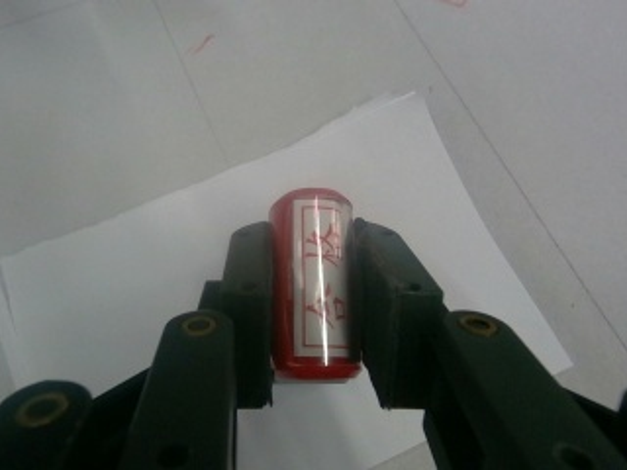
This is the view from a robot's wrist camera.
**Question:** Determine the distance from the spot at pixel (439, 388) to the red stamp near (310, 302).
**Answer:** approx 2.9 cm

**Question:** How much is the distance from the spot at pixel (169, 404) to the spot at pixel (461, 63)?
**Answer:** Just about 16.8 cm.

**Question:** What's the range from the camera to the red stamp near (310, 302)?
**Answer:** About 8.9 cm from the camera.

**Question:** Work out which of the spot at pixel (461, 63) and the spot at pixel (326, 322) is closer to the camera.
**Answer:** Closer: the spot at pixel (326, 322)

